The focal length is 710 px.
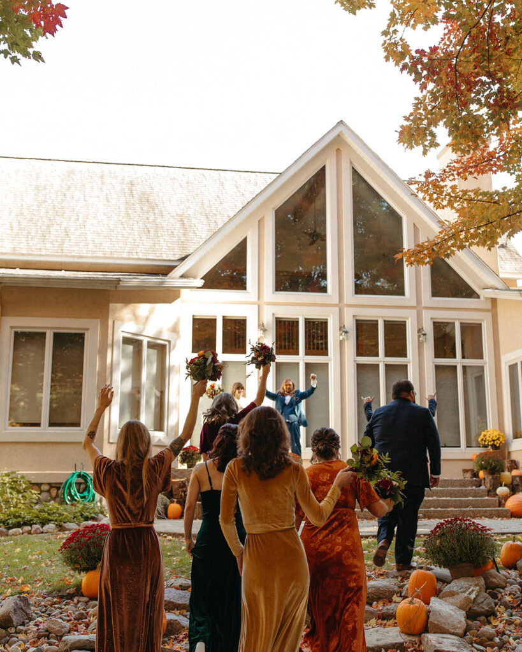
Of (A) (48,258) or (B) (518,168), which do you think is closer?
(B) (518,168)

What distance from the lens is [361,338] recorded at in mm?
13484

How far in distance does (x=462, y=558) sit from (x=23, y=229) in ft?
38.2

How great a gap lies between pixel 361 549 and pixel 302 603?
934 millimetres

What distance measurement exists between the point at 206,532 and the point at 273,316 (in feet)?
30.5

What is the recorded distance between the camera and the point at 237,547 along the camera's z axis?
355 centimetres

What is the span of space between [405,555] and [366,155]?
936 centimetres

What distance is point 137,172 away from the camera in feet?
58.2

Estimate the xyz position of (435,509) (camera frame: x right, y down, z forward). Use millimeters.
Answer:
(2643, 2793, 10750)

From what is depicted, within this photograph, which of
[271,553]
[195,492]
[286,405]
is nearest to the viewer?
[271,553]

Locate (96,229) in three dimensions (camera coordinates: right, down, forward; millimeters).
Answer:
(-3492, -2051, 15031)

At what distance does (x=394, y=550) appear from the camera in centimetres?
674

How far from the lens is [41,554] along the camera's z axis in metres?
7.75

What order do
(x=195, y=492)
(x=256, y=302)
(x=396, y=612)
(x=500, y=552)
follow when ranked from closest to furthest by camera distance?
(x=195, y=492)
(x=396, y=612)
(x=500, y=552)
(x=256, y=302)

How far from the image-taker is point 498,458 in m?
12.5

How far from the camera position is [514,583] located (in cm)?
617

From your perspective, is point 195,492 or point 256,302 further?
point 256,302

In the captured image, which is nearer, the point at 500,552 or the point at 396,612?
the point at 396,612

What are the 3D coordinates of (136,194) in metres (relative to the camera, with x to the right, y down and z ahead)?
(-2.92, -3.10, 16.66)

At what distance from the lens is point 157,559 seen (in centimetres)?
372

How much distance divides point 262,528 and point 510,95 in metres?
5.68

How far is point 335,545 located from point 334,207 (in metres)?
10.5

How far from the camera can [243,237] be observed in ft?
44.4
